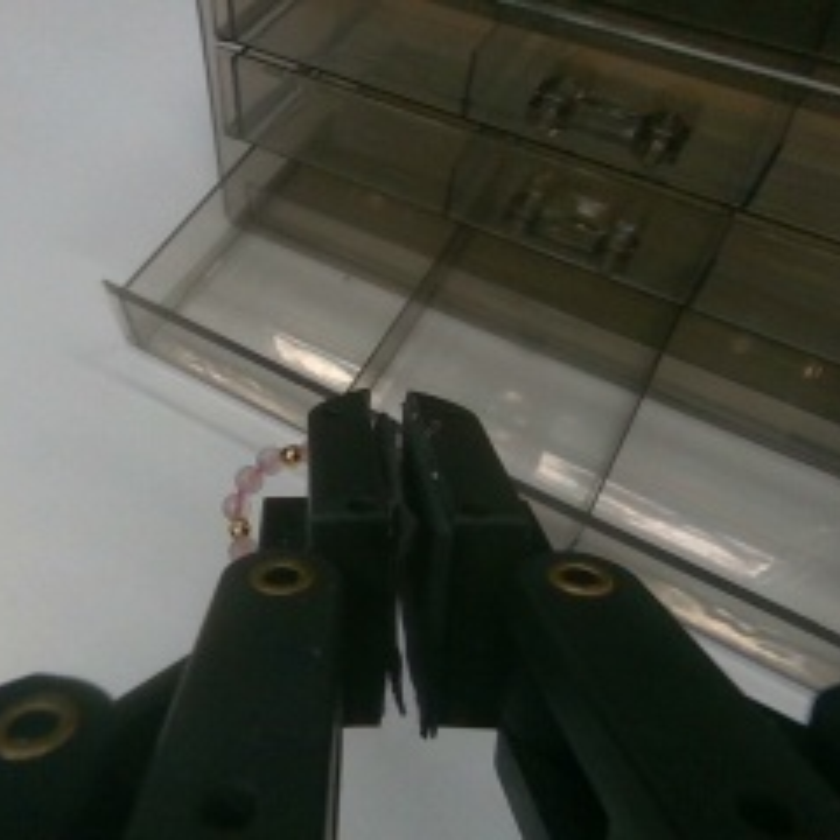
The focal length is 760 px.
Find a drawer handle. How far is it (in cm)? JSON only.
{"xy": [565, 110], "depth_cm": 18.0}
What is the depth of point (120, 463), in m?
0.225
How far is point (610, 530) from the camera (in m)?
0.180
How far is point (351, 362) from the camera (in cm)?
24.5
